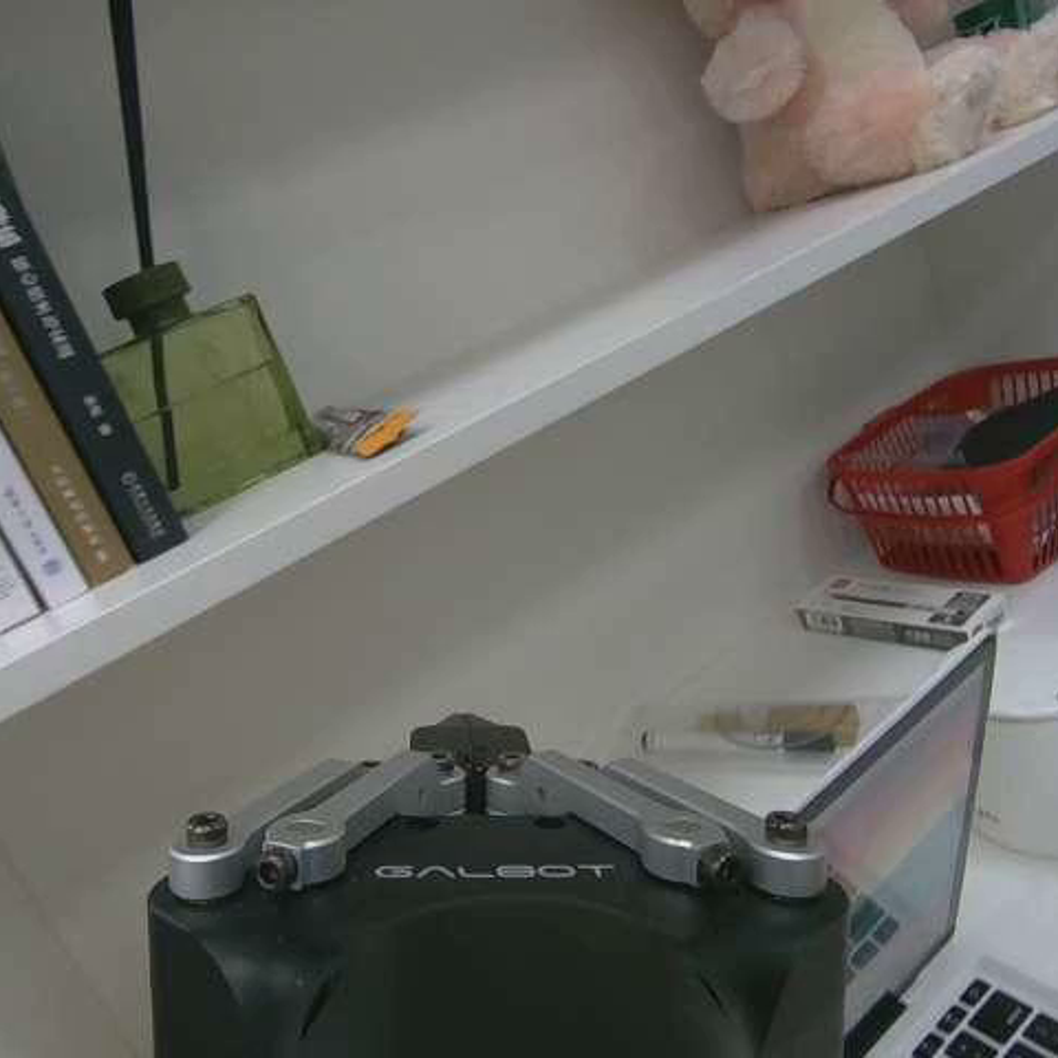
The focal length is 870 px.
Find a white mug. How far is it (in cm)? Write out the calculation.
Position in the image: (1052, 759)
Edge pixels: (1050, 638), (1050, 856)
Apparent span = 856 − 638 = 218 px
Real span ≈ 11.7 cm
Distance from the camera = focal length × real span / apparent span = 870 × 11.7 / 218 = 46.7 cm
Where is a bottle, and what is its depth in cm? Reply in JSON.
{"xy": [206, 386], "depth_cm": 43.6}
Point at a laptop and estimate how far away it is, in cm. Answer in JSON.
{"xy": [887, 805], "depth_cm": 32.6}
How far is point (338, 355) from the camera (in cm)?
60.0
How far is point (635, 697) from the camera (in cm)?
74.5
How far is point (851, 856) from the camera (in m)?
0.325
